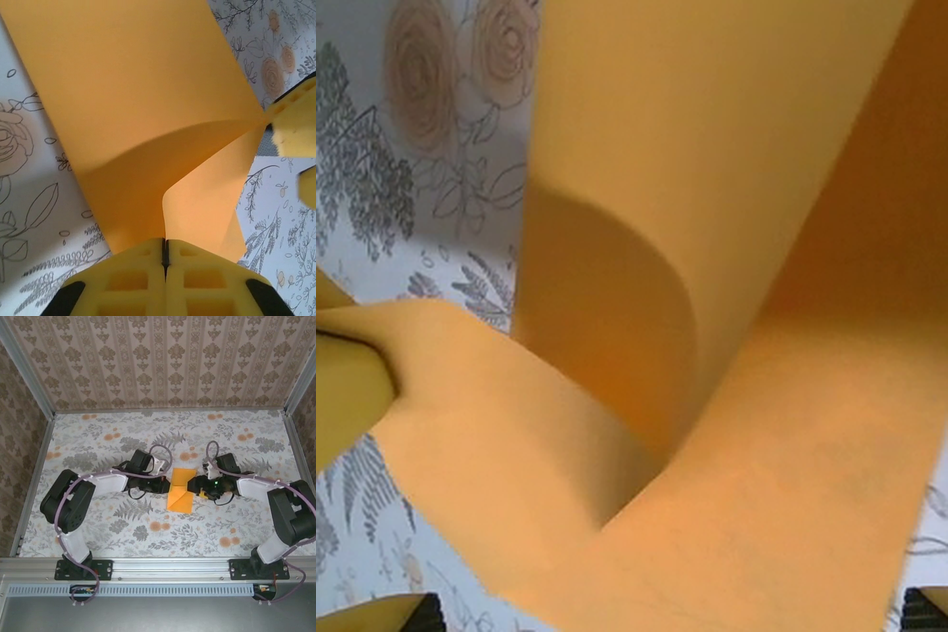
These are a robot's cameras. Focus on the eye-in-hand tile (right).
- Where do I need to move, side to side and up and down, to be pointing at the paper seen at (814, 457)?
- Right by 24 mm and up by 1 mm
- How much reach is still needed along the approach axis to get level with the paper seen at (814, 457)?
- 35 mm
